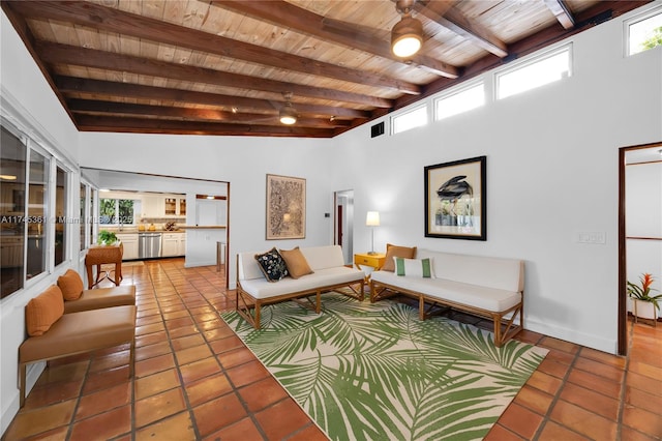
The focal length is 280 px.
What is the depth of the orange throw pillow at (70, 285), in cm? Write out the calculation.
Edge pixels: (65, 271), (77, 299)
Physical size: about 32.0 cm
Size in pixels = sqrt((77 - 65)^2 + (299 - 271)^2) = 30 px
Distance = focal length * physical size / size in pixels = 280 * 32.0 / 30 = 298.7 cm
